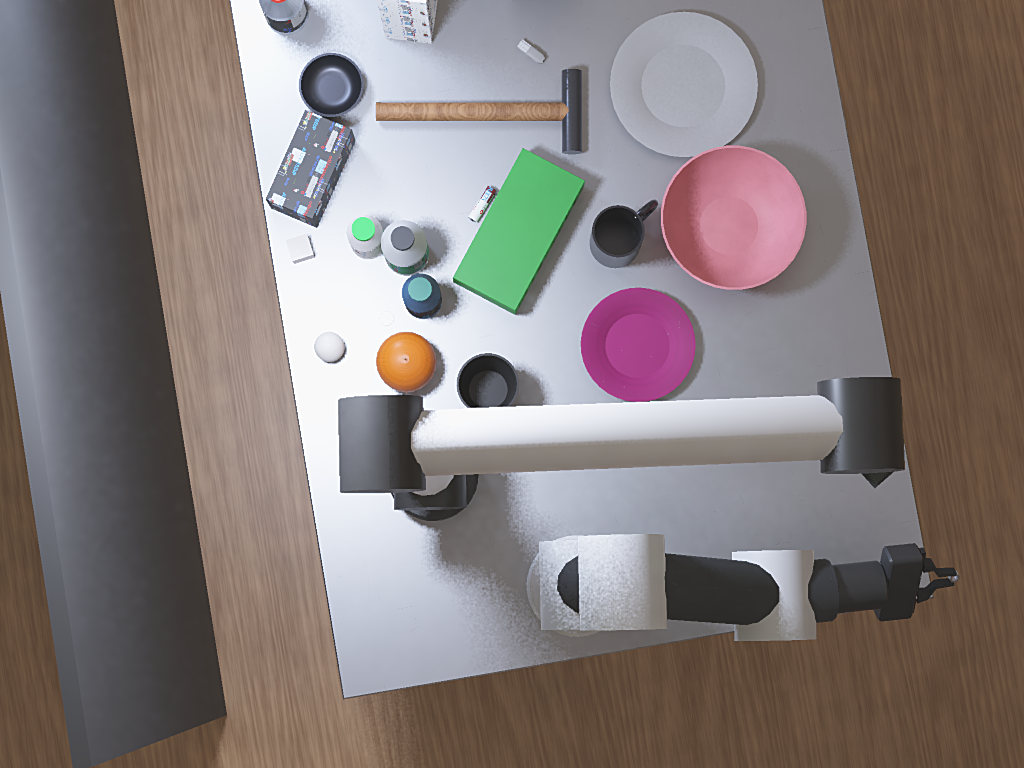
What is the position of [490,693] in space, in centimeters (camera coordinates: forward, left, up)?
(377.6, 3.4, -48.6)

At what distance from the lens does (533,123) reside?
10.526ft

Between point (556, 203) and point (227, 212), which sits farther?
point (227, 212)

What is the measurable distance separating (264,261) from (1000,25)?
1243mm

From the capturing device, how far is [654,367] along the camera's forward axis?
3.174 m

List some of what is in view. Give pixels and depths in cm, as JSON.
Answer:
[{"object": "cup", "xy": [487, 382], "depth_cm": 317.2}, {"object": "mug", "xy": [619, 234], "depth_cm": 319.1}]

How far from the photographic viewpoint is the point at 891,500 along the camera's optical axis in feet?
10.375

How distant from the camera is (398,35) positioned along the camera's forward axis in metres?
3.194

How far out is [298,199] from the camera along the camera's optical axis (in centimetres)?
312.2

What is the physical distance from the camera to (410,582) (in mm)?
3152

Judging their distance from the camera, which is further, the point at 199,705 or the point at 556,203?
the point at 199,705

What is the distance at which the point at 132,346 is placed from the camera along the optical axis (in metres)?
3.408

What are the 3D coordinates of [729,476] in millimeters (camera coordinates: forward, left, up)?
(3165, -286, -122)

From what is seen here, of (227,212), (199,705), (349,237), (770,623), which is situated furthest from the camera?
(227,212)

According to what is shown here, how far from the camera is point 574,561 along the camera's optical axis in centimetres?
289.0

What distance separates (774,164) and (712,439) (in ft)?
2.295

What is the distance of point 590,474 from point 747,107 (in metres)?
0.531

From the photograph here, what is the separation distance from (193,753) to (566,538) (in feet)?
3.080
